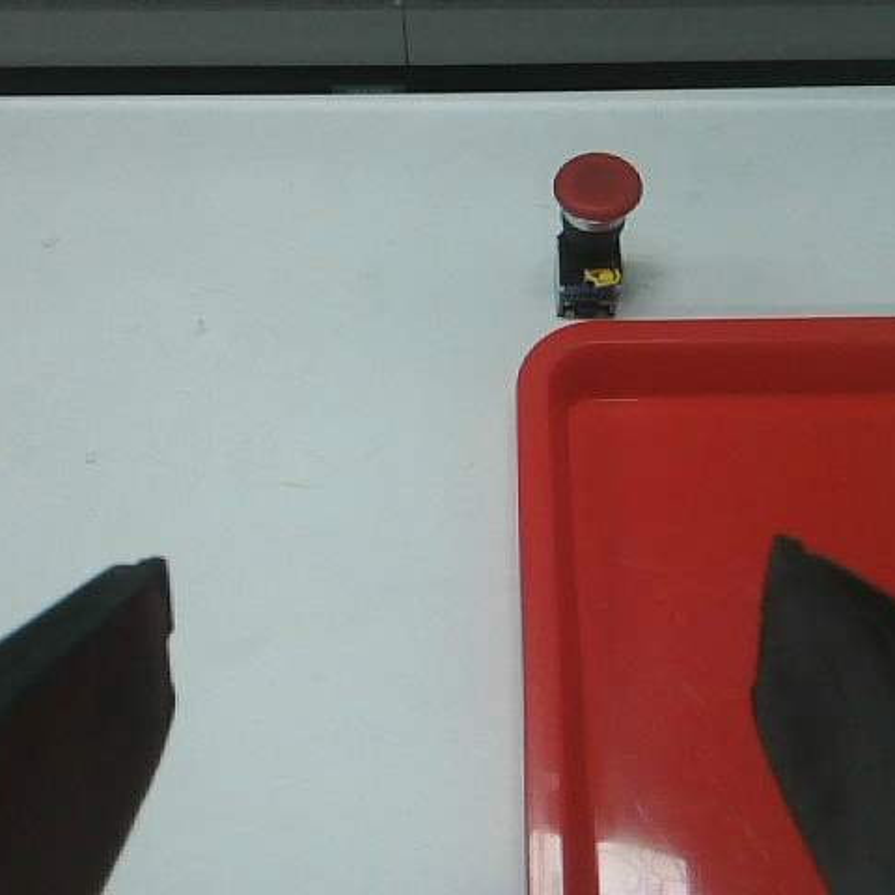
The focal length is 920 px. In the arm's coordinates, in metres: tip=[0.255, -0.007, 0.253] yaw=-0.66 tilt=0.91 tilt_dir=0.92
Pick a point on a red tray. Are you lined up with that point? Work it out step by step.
Red tray: at (892, 442)
Where the gripper would land if lowered vertically: (431, 871)
Error right in the picture ≈ 0.196 m
Error up in the picture ≈ 0.172 m
Picture right, in the arm's axes = (cos(yaw), sin(yaw)) = (cos(-0.66), sin(-0.66)) = (0.790, -0.613)
Picture up, in the arm's axes = (-sin(yaw), cos(yaw)) = (0.613, 0.790)
Move = error right · picture right + error up · picture up = 0.196 · (0.790, -0.613) + 0.172 · (0.613, 0.790) = (0.260, 0.016) m
New position = tip + move = (0.255, -0.007) + (0.260, 0.016) = (0.515, 0.009) m
Length of the move = √(0.260² + 0.016²) = 0.260 m
Lined up (within 0.02 m)? 0.260 ≥ 0.02, so no
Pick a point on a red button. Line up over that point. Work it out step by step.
Red button: at (597, 185)
Where the gripper would land if lowered vertically: (431, 871)
Error right in the picture ≈ 0.061 m
Error up in the picture ≈ 0.257 m
Picture right, in the arm's axes = (cos(yaw), sin(yaw)) = (cos(-0.66), sin(-0.66)) = (0.790, -0.613)
Picture up, in the arm's axes = (-sin(yaw), cos(yaw)) = (0.613, 0.790)
Move = error right · picture right + error up · picture up = 0.061 · (0.790, -0.613) + 0.257 · (0.613, 0.790) = (0.206, 0.166) m
New position = tip + move = (0.255, -0.007) + (0.206, 0.166) = (0.461, 0.159) m
Length of the move = √(0.206² + 0.166²) = 0.265 m
Already lined up (within 0.02 m)? 0.265 ≥ 0.02, so no
